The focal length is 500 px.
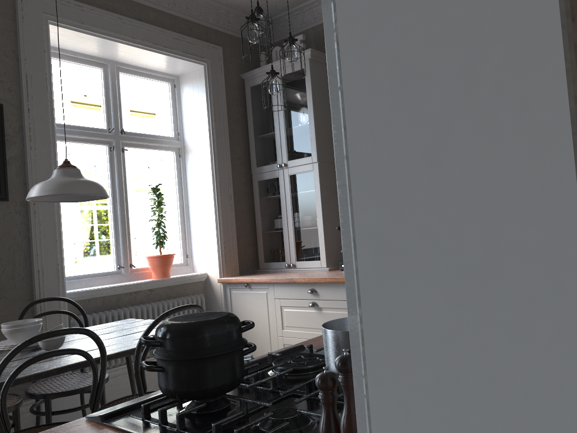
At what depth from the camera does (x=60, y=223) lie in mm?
3360

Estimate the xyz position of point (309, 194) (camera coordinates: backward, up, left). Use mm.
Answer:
(-4340, 194, 4)

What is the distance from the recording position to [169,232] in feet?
28.7

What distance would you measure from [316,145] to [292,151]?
11.0 inches

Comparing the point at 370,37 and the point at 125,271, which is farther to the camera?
the point at 125,271

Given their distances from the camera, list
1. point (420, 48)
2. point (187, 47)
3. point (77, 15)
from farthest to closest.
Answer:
point (187, 47), point (77, 15), point (420, 48)

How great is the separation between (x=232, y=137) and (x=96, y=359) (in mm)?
2906

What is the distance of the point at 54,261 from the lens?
130 inches

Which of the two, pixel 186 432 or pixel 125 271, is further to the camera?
pixel 125 271

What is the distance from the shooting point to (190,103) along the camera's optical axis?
4615 mm

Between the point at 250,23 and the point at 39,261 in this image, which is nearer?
the point at 250,23

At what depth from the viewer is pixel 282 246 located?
179 inches

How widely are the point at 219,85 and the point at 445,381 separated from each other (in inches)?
178

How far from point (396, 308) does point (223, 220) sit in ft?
13.7

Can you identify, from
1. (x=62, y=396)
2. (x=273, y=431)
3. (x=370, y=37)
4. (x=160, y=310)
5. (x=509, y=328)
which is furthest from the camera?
(x=160, y=310)

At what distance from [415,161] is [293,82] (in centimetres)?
421

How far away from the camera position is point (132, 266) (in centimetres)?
420

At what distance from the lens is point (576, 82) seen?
31 centimetres

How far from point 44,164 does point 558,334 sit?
141 inches

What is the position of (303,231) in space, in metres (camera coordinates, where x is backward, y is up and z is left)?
(-4.39, -0.13, 0.05)

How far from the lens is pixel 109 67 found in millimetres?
4174

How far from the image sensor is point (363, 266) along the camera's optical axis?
406 millimetres

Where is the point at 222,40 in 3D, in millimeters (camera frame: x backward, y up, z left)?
(-4698, 1652, 821)
